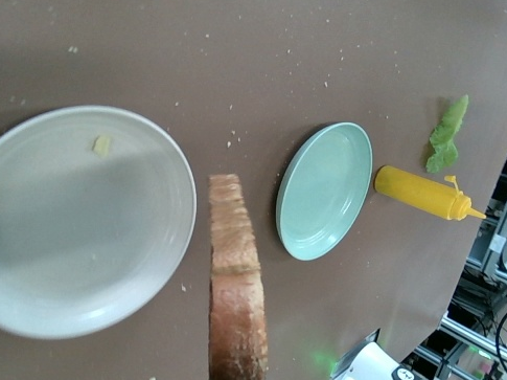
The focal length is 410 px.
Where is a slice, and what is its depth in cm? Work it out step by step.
Location: (237, 305)
Edges: (210, 291), (262, 291)
Span in the image = 262 − 210 = 52 px
Physical span ≈ 1.6 cm
Distance = focal length × physical span / span in the image = 410 × 1.6 / 52 = 12.6 cm
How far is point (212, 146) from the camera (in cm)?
41.4
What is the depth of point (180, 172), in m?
0.376
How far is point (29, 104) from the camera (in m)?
0.285
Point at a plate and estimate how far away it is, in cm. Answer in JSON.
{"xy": [49, 253], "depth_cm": 32.9}
